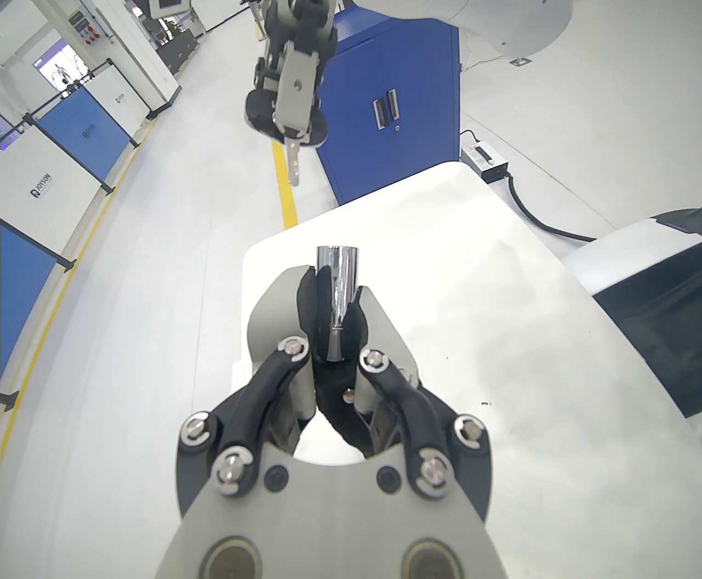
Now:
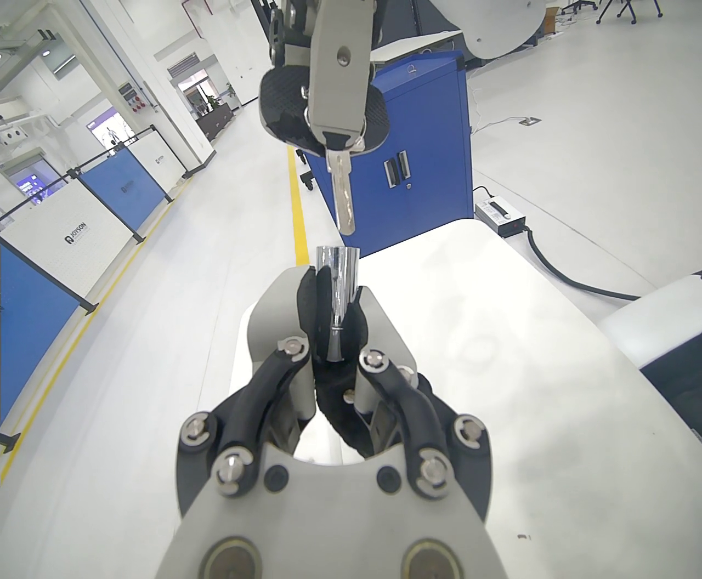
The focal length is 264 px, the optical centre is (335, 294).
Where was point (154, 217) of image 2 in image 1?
[121, 164]
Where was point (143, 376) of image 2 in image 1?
[137, 327]
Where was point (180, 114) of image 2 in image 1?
[138, 44]
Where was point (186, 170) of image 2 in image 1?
[150, 109]
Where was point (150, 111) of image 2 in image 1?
[105, 43]
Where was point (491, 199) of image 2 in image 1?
[477, 144]
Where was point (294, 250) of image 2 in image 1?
[279, 198]
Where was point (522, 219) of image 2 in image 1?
[504, 165]
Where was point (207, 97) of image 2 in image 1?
[166, 23]
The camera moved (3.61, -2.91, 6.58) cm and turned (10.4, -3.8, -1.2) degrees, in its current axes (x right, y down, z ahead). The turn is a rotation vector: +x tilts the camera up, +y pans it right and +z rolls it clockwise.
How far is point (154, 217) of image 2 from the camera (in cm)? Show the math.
Match in image 1: (121, 164)
Lens distortion: too large to triangulate
Depth ≈ 429.4 cm
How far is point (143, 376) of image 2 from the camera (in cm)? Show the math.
Match in image 1: (137, 327)
Lens distortion: too large to triangulate
Depth ≈ 163.8 cm
